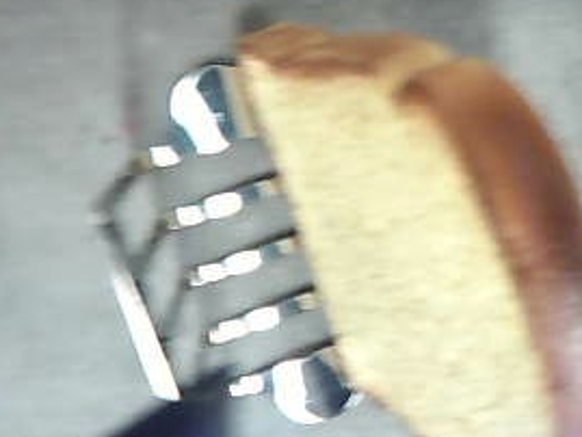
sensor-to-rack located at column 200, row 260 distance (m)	0.30
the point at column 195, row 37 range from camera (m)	0.29
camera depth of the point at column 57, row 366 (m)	0.30
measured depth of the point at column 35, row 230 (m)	0.29
